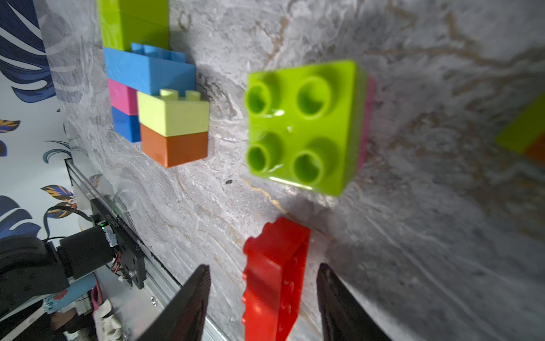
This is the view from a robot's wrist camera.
Compare the depth of pixel (191, 242) and the red brick seen at (277, 250). Which is farther? Reply in plain English. Answer: The farther one is pixel (191, 242).
Compare the depth of pixel (104, 97) and pixel (271, 90). Which is farther? Reply in plain English. Answer: The farther one is pixel (104, 97).
Compare the depth of pixel (132, 49) and pixel (335, 22). Which is farther? Reply in plain English. Answer: The farther one is pixel (132, 49).
Compare the depth of pixel (146, 73) and pixel (335, 297). Which is farther? Reply in plain English. Answer: The farther one is pixel (146, 73).
how far between pixel (146, 73) and the red brick seen at (277, 250)
Reply in plain English. Answer: 11.4 cm
